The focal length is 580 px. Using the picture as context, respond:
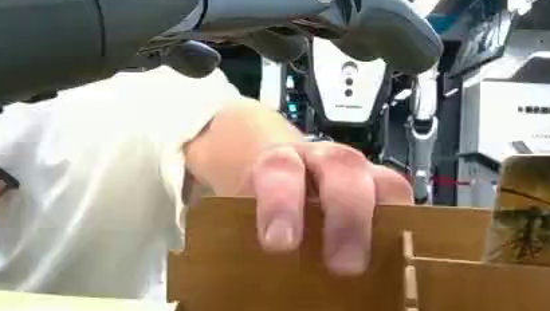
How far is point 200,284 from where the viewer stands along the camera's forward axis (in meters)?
0.25

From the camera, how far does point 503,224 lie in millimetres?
201

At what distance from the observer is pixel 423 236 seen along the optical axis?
235 mm

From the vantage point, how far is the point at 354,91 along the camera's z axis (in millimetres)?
2038

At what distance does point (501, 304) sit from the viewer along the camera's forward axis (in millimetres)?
208

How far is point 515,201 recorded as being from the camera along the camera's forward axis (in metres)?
0.20

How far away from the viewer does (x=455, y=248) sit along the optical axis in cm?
23.4
